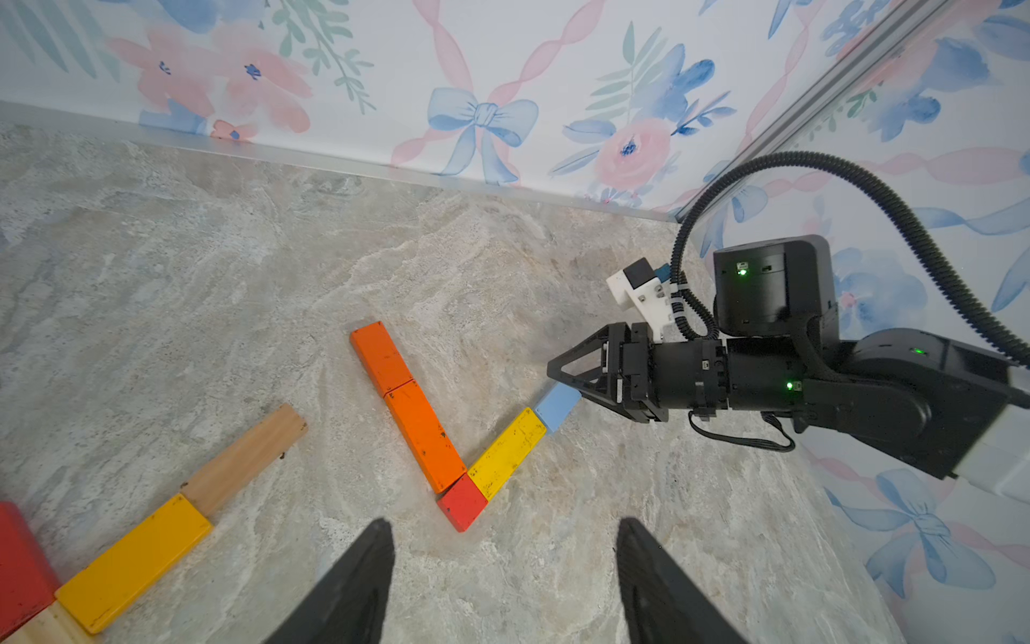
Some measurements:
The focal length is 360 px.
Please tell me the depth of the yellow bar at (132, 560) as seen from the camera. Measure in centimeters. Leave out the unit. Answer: 20.3
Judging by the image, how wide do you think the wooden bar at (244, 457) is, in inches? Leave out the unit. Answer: 1.1
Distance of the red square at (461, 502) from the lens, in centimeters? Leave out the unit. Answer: 29.6
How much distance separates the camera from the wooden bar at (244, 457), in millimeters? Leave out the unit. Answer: 246
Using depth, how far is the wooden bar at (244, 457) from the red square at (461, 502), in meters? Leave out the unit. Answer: 0.159
